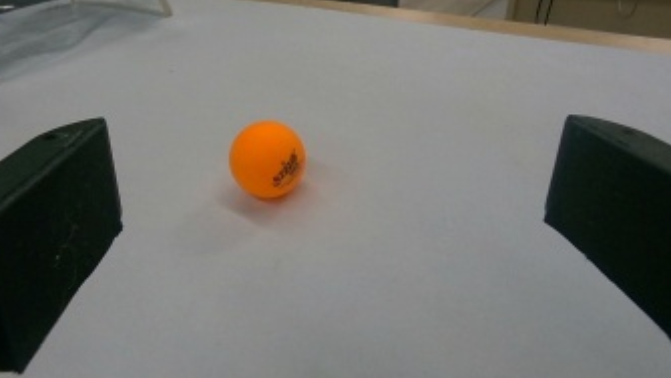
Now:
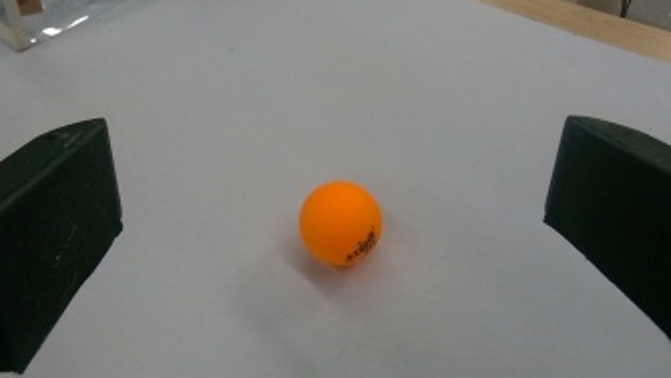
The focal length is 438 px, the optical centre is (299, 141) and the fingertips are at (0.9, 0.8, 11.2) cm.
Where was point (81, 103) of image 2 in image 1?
[30, 126]
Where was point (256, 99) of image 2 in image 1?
[194, 101]
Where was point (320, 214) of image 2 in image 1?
[245, 146]
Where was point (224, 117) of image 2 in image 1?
[164, 117]
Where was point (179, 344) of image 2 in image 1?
[120, 280]
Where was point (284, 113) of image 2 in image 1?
[220, 107]
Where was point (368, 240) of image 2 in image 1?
[291, 161]
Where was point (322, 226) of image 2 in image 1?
[247, 155]
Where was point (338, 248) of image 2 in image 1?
[264, 171]
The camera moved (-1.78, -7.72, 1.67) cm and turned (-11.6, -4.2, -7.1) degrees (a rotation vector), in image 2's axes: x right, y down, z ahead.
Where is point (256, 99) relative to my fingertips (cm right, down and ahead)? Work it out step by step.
In image 1: (194, 101)
Lens distortion: small
Corrected for the turn = (194, 101) rotated by (11.6, 4.2, 7.1) degrees = (235, -1)
Shift in y = -1 − 99 = -100 px
Pixels from centre = -1 − 141 = -142 px
Depth = (focal length × move down − pixels from centre × move ahead) / shift = (438 × (-7.72) − (-142) × 1.67) / (-100) = (-3381.36 − (-237.14)) / (-100) = -3144.22 / (-100) = 31.4 cm
Right of the camera = (x − centre x) × depth / focal length = (256 − 299) × 31.4 / 438 = -3.1 cm
Down from the camera = (y − centre y) × depth / focal length = (99 − 141) × 31.4 / 438 = -3.0 cm
Offset = (right, down, depth) − fingertips = (-3.1, -3.0, 31.4) − (0.9, 0.8, 11.2) = (-4.0, -3.8, 20.2) cm
Is that point where the fingertips would close? no
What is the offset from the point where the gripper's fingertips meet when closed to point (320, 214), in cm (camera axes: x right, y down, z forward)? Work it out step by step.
In image 1: (245, 146)
Lens distortion: small
Corrected for the turn = (245, 146) rotated by (11.6, 4.2, 7.1) degrees = (282, 52)
Shift in y = 52 − 214 = -162 px
Pixels from centre = 52 − 141 = -89 px
Depth = (focal length × move down − pixels from centre × move ahead) / shift = (438 × (-7.72) − (-89) × 1.67) / (-162) = (-3381.36 − (-148.63)) / (-162) = -3232.73 / (-162) = 20.0 cm
Right of the camera = (x − centre x) × depth / focal length = (320 − 299) × 20.0 / 438 = 1.0 cm
Down from the camera = (y − centre y) × depth / focal length = (214 − 141) × 20.0 / 438 = 3.3 cm
Offset = (right, down, depth) − fingertips = (1.0, 3.3, 20.0) − (0.9, 0.8, 11.2) = (0.1, 2.5, 8.8) cm
Is that point where the fingertips would close? no
